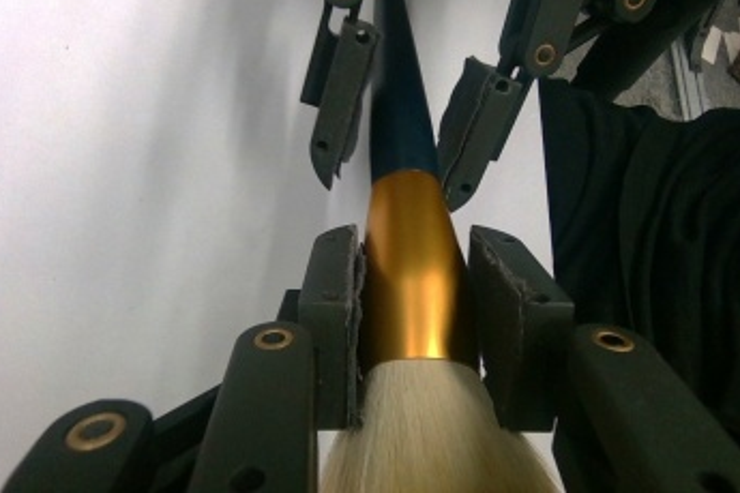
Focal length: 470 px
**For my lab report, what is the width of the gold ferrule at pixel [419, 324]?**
Roughly 1.7 cm.

